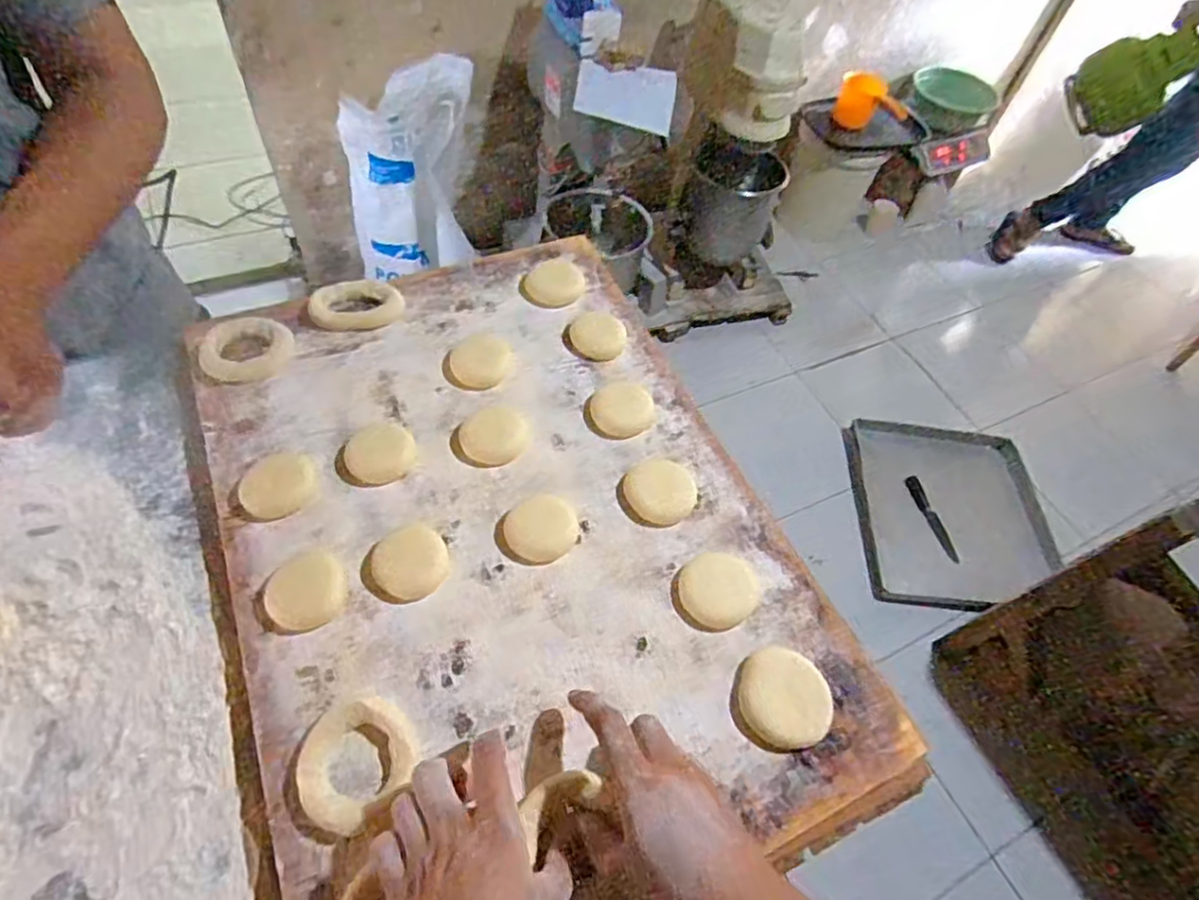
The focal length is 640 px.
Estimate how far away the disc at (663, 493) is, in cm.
56.3
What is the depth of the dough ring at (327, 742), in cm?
42.1
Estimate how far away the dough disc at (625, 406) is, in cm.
61.3
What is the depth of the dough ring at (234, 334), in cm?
60.7
